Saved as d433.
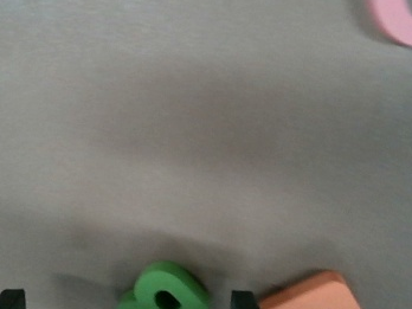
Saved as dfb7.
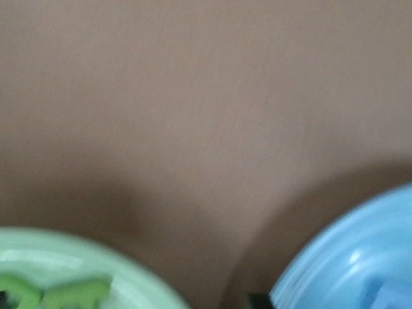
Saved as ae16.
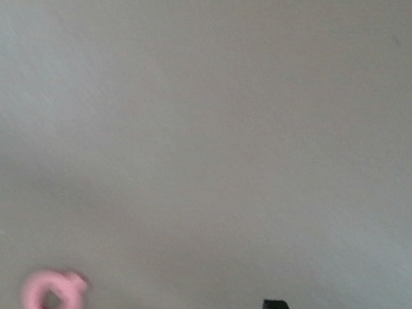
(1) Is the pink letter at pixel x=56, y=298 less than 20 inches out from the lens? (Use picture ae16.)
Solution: yes
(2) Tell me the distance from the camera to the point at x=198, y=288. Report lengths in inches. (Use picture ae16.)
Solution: 11.1 inches
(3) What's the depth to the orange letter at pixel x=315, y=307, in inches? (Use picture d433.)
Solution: 6.1 inches
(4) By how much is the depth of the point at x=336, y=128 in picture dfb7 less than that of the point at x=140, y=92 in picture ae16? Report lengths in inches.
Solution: 1.9 inches
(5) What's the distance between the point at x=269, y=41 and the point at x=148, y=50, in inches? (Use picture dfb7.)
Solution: 2.3 inches
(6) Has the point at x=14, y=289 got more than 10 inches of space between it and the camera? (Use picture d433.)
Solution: no
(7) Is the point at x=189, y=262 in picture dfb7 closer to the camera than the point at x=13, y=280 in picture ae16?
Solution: yes
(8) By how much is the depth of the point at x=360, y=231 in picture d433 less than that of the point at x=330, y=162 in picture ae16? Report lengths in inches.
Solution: 5.4 inches
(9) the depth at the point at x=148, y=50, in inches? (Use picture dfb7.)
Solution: 8.3 inches
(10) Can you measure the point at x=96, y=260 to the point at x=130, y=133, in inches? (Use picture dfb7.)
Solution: 2.4 inches
